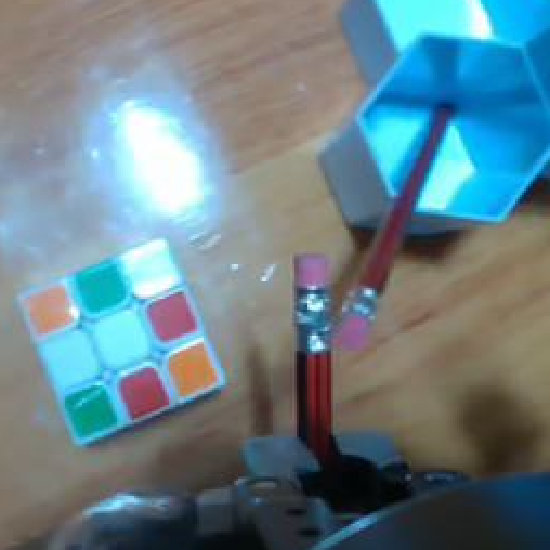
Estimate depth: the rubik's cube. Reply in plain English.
Somewhere near 32.7 cm.
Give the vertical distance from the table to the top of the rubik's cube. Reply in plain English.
It reaches 5.6 cm.
